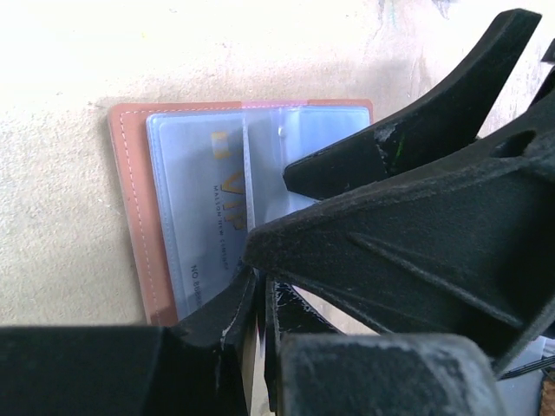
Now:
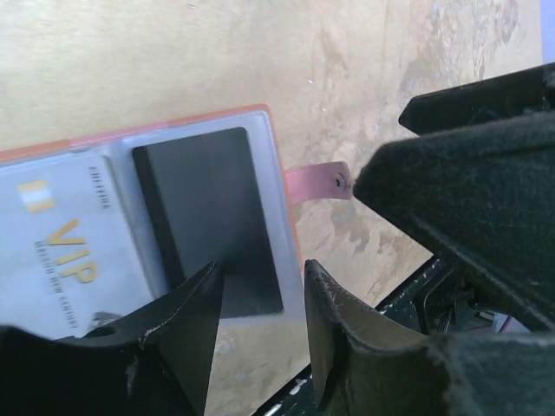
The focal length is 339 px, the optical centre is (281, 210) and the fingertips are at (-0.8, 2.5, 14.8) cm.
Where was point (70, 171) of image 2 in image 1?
[242, 128]
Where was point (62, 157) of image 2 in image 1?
[241, 114]
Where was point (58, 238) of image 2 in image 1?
[228, 186]
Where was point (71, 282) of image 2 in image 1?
[229, 226]
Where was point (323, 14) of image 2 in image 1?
[424, 42]
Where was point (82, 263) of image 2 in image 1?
[238, 212]
